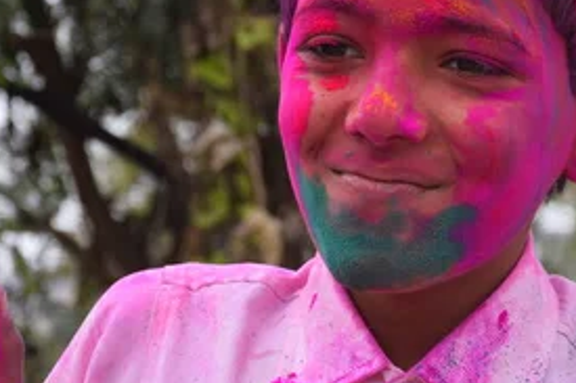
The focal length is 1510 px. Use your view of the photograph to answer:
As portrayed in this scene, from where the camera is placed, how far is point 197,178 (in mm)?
3644

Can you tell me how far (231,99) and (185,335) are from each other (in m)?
1.98

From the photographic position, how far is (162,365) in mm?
1604

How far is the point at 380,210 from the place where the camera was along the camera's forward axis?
150 cm

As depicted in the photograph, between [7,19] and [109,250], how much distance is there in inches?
27.9

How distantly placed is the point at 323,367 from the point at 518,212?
0.84ft

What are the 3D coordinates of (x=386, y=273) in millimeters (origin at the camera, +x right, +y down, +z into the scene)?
(99, 82, 1514)

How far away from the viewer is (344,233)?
1.52 metres

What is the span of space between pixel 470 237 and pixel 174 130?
2.23m

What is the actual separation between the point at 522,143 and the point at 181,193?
86.0 inches

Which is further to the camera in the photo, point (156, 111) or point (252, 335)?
point (156, 111)

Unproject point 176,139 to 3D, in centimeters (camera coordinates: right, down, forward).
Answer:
(-27, -13, 369)

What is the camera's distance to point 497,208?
153 centimetres

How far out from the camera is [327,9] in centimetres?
152

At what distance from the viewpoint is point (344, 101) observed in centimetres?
150

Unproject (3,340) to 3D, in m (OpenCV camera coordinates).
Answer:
(-0.27, 0.14, 1.45)

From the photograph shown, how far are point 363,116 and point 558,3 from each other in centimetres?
25

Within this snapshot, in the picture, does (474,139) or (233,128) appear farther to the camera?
(233,128)

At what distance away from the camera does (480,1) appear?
1492 millimetres

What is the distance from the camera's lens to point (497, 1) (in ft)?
4.94

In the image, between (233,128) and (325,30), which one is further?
(233,128)
